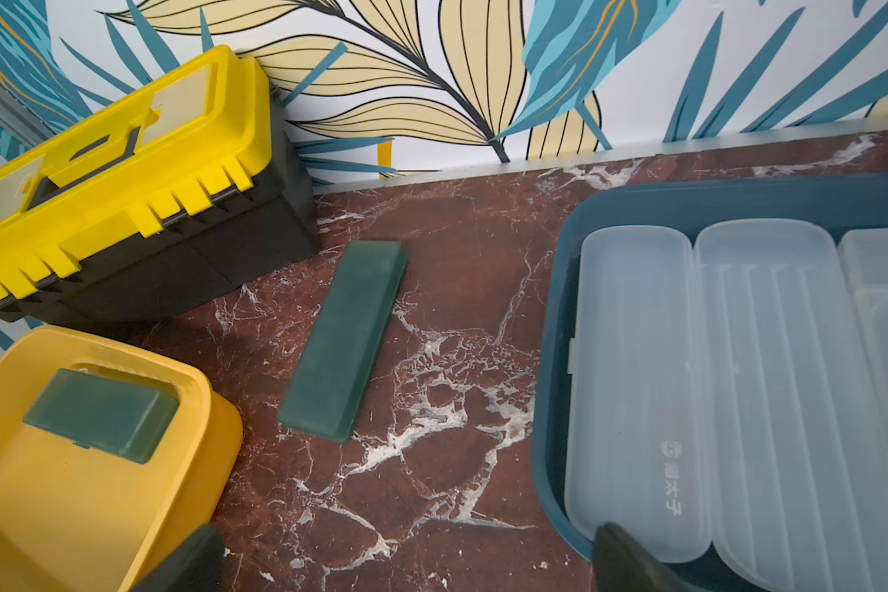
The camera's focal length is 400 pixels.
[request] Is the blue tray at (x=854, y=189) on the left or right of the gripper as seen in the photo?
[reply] right
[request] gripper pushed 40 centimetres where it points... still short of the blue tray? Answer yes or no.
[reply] no
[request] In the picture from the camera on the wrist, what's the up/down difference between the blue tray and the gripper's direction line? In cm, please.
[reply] up by 4 centimetres
